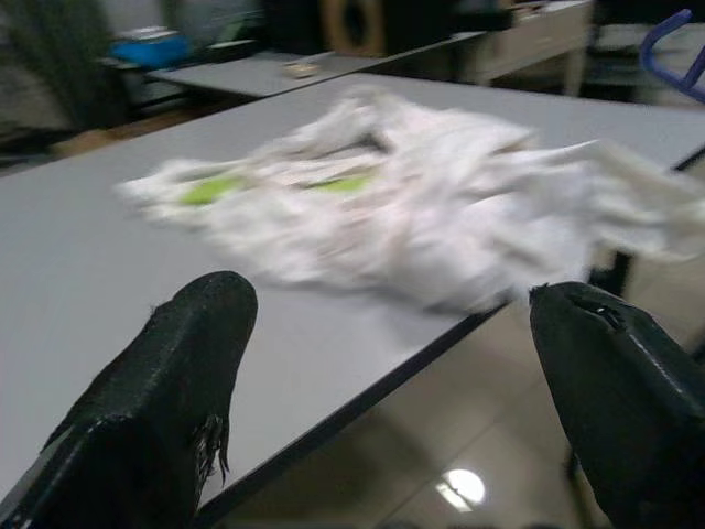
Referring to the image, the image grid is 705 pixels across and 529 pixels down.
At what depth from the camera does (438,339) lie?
0.274 m

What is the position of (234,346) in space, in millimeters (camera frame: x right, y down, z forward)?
(-23, 15, 87)

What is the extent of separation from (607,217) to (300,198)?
26.9 cm

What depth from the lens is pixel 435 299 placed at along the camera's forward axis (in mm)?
287

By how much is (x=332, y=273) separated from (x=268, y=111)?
591 millimetres

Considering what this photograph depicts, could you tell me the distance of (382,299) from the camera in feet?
1.032

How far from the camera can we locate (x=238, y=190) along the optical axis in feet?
1.590

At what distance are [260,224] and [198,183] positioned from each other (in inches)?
6.60

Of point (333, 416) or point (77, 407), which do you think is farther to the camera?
point (333, 416)

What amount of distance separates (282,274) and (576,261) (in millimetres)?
218

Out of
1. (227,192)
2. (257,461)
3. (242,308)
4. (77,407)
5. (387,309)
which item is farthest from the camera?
(227,192)

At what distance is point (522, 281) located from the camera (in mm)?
301

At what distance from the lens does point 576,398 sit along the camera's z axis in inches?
3.14

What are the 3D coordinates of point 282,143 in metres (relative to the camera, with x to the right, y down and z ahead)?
(-0.083, -0.147, 0.530)

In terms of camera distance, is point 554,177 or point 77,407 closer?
point 77,407

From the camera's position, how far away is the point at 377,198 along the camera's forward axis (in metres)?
0.360

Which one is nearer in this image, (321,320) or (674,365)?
(674,365)

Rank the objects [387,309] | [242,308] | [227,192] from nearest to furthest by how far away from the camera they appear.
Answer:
1. [242,308]
2. [387,309]
3. [227,192]

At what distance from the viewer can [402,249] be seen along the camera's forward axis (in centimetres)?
29.4

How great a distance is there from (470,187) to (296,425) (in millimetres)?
221

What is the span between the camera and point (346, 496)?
35.39 inches

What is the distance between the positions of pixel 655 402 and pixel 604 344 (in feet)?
0.041

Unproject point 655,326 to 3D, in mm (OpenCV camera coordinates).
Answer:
(49, 9, 71)
